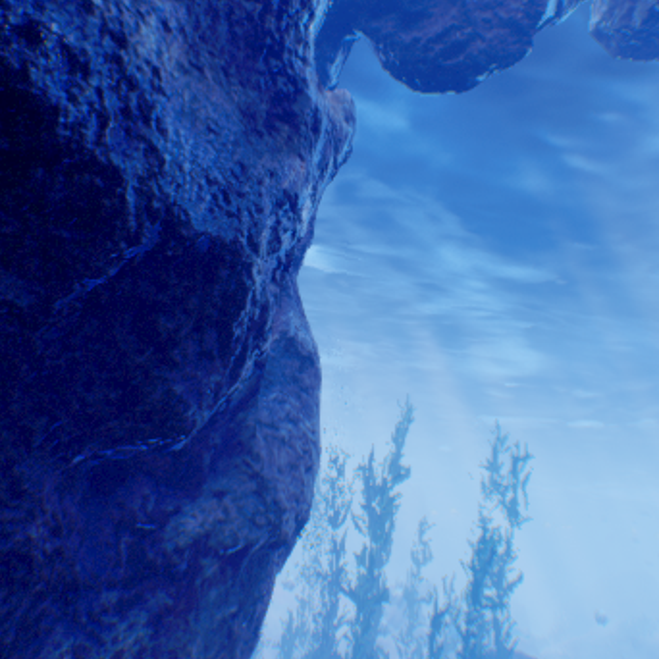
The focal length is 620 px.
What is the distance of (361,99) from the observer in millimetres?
11641

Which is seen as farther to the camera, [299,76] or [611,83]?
[611,83]

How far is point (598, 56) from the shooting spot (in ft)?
32.0

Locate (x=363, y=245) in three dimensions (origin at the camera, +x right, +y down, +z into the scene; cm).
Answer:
(100, -254, 1788)

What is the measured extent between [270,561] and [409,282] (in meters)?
14.9

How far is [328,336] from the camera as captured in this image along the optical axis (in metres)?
26.9

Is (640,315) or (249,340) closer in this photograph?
(249,340)

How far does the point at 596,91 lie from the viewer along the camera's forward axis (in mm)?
10523

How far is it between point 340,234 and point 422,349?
422 inches

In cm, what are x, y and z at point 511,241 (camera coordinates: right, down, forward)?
(490, -243, 1634)

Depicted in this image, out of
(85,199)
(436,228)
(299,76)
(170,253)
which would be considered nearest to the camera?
(85,199)

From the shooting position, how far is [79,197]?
2.99 m

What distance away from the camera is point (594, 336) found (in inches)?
875

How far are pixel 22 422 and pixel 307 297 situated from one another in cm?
1935

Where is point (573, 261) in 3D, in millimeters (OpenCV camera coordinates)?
(6760, -1977, 16897)

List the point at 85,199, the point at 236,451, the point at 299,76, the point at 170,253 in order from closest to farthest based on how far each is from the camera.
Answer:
the point at 85,199, the point at 170,253, the point at 299,76, the point at 236,451

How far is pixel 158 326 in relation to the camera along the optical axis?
3.71 metres

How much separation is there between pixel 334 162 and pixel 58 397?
325 cm

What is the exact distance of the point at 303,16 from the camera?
185 inches

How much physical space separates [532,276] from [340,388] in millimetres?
19467

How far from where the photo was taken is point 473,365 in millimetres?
27908

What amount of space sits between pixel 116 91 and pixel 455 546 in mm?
60511

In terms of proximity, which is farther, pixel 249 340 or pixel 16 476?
pixel 249 340
